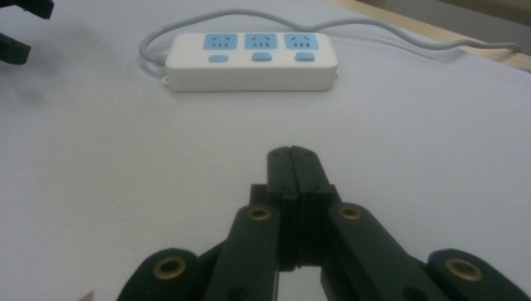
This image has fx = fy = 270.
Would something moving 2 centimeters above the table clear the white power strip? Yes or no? No.
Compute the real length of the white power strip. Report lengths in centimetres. Best guess, 16 centimeters.
